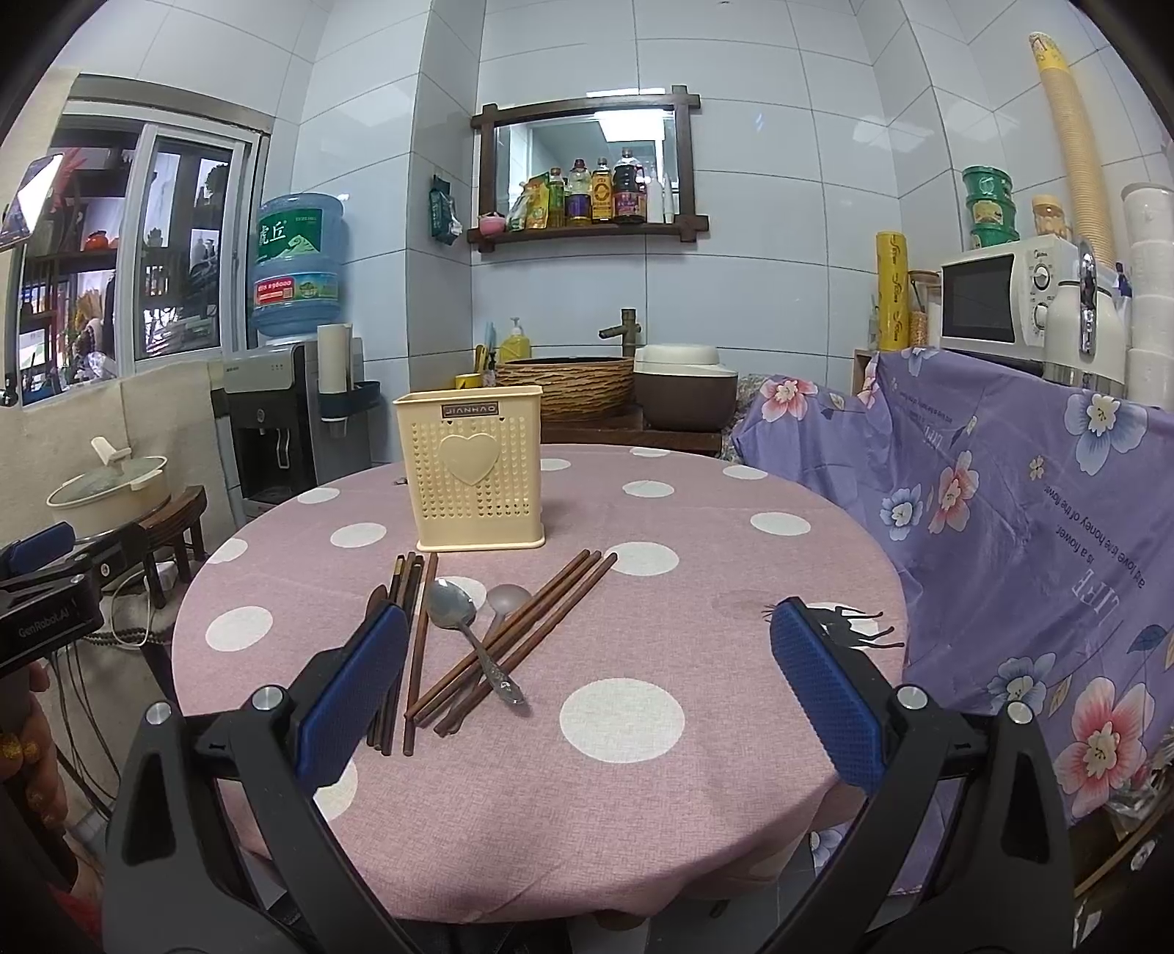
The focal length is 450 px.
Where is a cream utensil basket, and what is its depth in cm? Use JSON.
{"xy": [470, 442], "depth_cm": 41.0}
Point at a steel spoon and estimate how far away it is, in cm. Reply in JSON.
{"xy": [450, 607], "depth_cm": 32.4}
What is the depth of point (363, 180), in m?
0.981
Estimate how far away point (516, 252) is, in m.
1.368
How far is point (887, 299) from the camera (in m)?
1.002
